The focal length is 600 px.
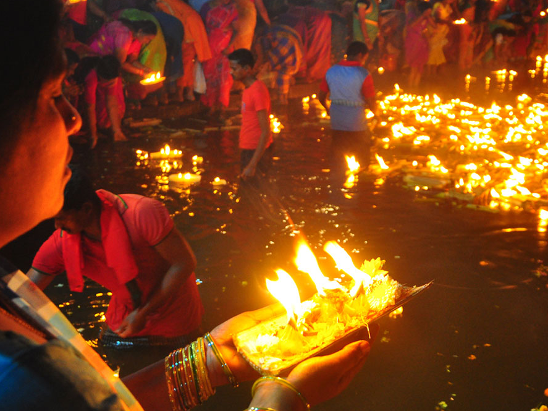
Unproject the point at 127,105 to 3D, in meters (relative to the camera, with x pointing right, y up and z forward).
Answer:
(-2.59, 1.78, 10.63)

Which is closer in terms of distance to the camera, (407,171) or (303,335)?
(303,335)

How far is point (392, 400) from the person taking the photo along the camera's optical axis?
11.8 feet

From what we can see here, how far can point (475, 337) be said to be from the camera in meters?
4.24

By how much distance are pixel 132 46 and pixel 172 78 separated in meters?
1.37

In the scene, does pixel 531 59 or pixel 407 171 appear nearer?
pixel 407 171

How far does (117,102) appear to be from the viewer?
958 centimetres

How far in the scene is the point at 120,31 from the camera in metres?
9.54

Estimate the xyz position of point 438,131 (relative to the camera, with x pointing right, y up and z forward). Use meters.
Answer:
(2.91, 1.30, 10.46)

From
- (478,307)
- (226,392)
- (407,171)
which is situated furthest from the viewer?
(407,171)

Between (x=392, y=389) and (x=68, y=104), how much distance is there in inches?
122

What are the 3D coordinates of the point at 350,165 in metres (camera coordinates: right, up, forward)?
(1.07, 0.56, 8.27)

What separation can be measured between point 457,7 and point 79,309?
15169 mm

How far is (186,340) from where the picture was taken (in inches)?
153

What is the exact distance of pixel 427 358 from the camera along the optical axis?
400 cm

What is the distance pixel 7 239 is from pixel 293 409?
881 millimetres

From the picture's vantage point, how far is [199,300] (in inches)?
154

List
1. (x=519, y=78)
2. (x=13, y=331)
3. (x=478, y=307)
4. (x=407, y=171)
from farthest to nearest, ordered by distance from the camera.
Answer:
(x=519, y=78), (x=407, y=171), (x=478, y=307), (x=13, y=331)

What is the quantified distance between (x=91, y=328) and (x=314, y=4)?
12.5m

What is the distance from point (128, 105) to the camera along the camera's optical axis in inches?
419

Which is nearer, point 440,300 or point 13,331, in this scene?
point 13,331

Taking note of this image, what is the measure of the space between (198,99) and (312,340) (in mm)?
10547

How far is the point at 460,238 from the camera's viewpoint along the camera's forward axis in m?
6.02
